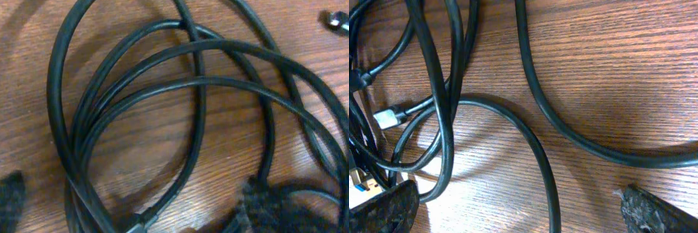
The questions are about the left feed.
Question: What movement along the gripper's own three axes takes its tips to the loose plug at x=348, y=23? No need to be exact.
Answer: right 16 centimetres, up 4 centimetres, forward 12 centimetres

